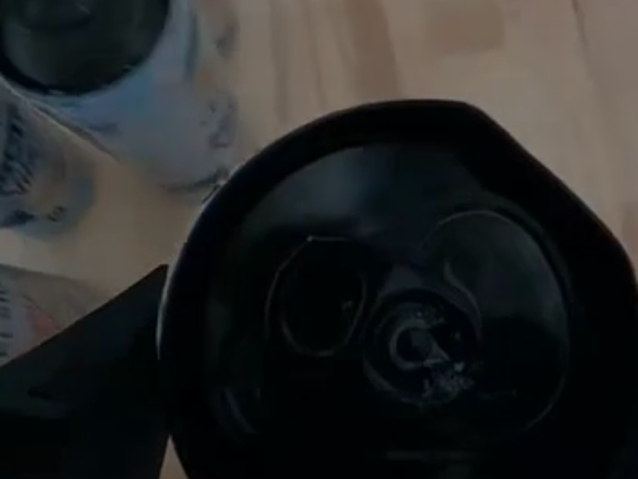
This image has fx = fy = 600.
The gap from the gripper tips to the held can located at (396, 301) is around 41 mm.
